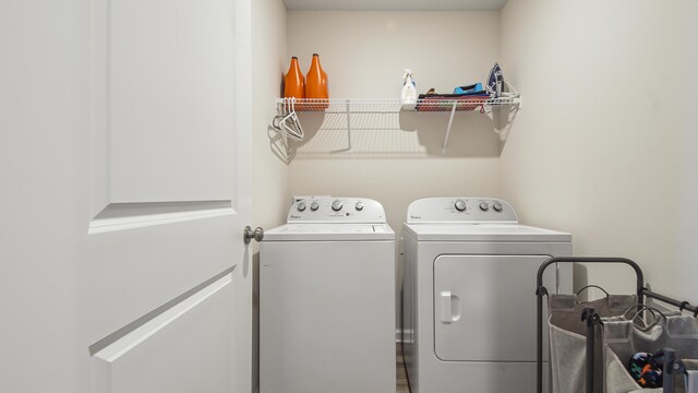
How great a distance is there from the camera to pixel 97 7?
0.46m

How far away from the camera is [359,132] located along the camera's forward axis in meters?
2.28

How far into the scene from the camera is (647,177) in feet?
3.50

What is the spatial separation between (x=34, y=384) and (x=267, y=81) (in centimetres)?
167

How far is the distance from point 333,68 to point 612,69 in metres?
1.67

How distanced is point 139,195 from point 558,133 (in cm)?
186

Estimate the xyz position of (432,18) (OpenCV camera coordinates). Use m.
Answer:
(0.65, -1.38, 2.25)

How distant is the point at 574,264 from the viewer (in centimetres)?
144

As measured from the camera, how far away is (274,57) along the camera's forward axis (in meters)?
1.88

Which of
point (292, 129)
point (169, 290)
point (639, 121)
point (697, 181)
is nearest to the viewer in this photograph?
point (169, 290)

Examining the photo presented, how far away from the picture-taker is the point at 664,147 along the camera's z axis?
3.29 feet

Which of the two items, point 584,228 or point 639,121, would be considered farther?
point 584,228

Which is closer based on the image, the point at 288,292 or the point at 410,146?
the point at 288,292

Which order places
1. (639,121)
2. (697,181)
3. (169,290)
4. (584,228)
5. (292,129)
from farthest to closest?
(292,129)
(584,228)
(639,121)
(697,181)
(169,290)

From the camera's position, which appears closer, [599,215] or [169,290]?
[169,290]

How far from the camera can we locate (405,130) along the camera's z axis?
228 centimetres

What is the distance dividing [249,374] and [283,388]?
1.34 ft

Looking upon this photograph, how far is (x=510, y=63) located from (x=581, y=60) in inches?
29.7

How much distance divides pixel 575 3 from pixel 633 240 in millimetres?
1163

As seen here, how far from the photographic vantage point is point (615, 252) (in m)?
1.20

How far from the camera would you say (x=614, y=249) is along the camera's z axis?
120 centimetres

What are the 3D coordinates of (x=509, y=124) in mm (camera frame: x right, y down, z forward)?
(1160, -515, 2100)

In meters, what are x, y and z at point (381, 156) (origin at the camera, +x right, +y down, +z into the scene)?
(0.25, -0.31, 2.28)
